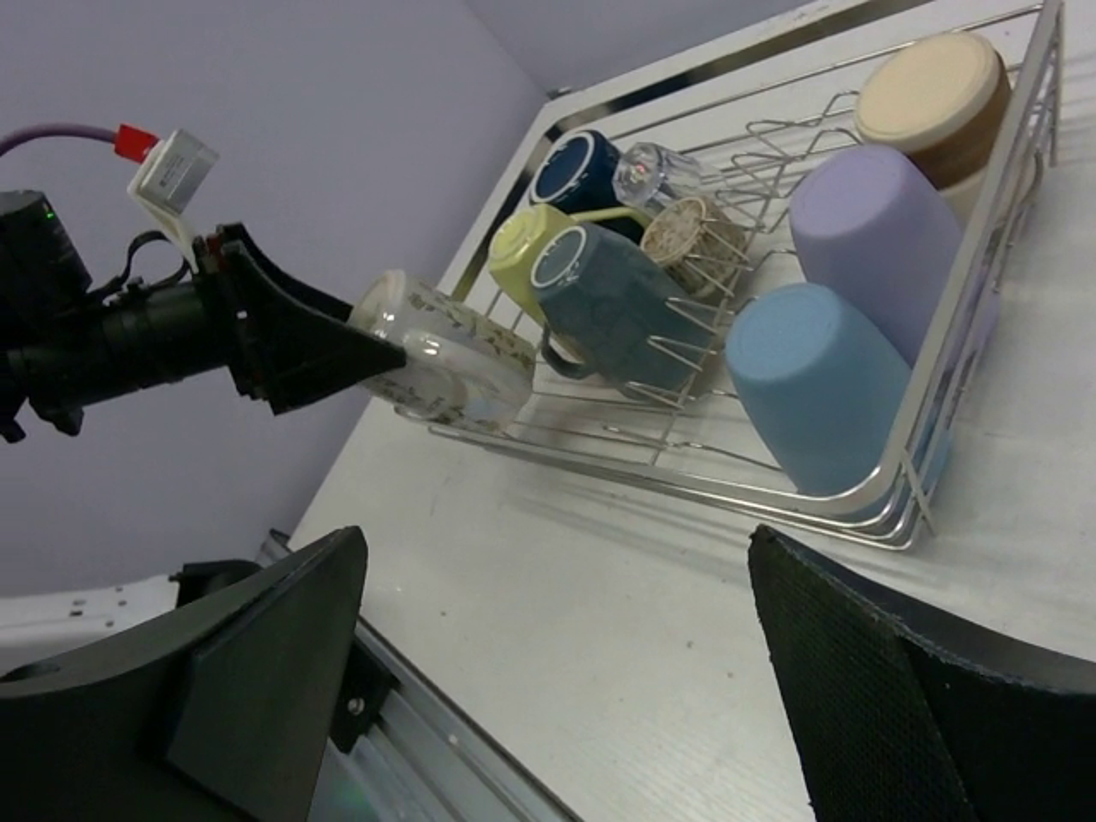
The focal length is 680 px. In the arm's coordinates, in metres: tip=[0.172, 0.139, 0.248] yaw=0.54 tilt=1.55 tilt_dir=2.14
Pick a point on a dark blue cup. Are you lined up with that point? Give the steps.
Dark blue cup: at (572, 180)
Spot straight below the gripper: (929, 717)
Offset right in the picture ≈ -0.107 m
Offset up in the picture ≈ 0.389 m
Picture right, in the arm's axes = (cos(yaw), sin(yaw)) = (cos(0.54), sin(0.54)) = (0.858, 0.514)
Picture up, in the arm's axes = (-sin(yaw), cos(yaw)) = (-0.514, 0.858)
Move = offset right × picture right + offset up × picture up = -0.107 × (0.858, 0.514) + 0.389 × (-0.514, 0.858) = (-0.292, 0.279) m
Goal = tip + move = (0.172, 0.139) + (-0.292, 0.279) = (-0.120, 0.418) m
Distance to move = √((-0.292)² + 0.279²) = 0.404 m
Lined up (within 0.02 m)? 0.404 ≥ 0.02, so no
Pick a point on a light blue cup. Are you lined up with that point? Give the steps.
Light blue cup: at (819, 377)
Spot straight below the gripper: (929, 717)
Offset right in the picture ≈ 0.031 m, after correcting for the viewing angle (in raw pixels, the point is left of the landing spot)
Offset up in the picture ≈ 0.095 m
Picture right, in the arm's axes = (cos(yaw), sin(yaw)) = (cos(0.54), sin(0.54)) = (0.858, 0.514)
Picture up, in the arm's axes = (-sin(yaw), cos(yaw)) = (-0.514, 0.858)
Move = offset right × picture right + offset up × picture up = 0.031 × (0.858, 0.514) + 0.095 × (-0.514, 0.858) = (-0.022, 0.097) m
Goal = tip + move = (0.172, 0.139) + (-0.022, 0.097) = (0.150, 0.236) m
Distance to move = √((-0.022)² + 0.097²) = 0.099 m
Lined up (within 0.02 m)? 0.099 ≥ 0.02, so no
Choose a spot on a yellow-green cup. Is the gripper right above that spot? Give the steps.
Yellow-green cup: at (519, 240)
Spot straight below the gripper: (929, 717)
Offset right in the picture ≈ -0.132 m
Offset up in the picture ≈ 0.310 m
Picture right, in the arm's axes = (cos(yaw), sin(yaw)) = (cos(0.54), sin(0.54)) = (0.858, 0.514)
Picture up, in the arm's axes = (-sin(yaw), cos(yaw)) = (-0.514, 0.858)
Move = offset right × picture right + offset up × picture up = -0.132 × (0.858, 0.514) + 0.310 × (-0.514, 0.858) = (-0.273, 0.198) m
Goal = tip + move = (0.172, 0.139) + (-0.273, 0.198) = (-0.101, 0.337) m
Distance to move = √((-0.273)² + 0.198²) = 0.337 m
Lined up (within 0.02 m)? 0.337 ≥ 0.02, so no
